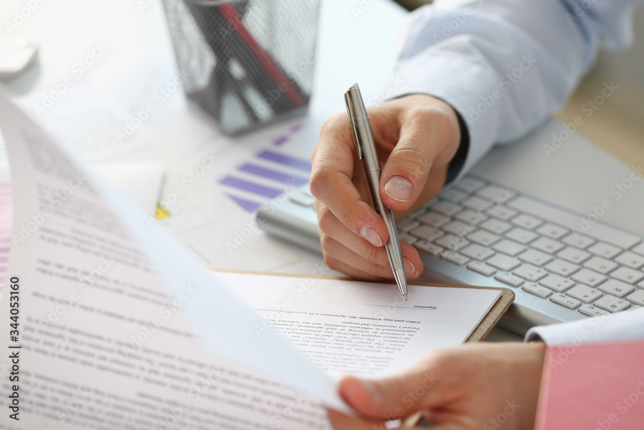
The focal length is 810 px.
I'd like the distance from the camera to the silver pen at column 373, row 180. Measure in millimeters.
The silver pen at column 373, row 180 sits about 557mm away.
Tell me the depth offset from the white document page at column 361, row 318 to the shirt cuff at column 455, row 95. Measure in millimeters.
144mm, approximately.
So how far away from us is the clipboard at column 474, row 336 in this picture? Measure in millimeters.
Looks like 498mm.
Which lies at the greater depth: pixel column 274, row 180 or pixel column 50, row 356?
It would be pixel column 274, row 180.
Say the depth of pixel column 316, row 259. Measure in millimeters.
Close to 624mm.
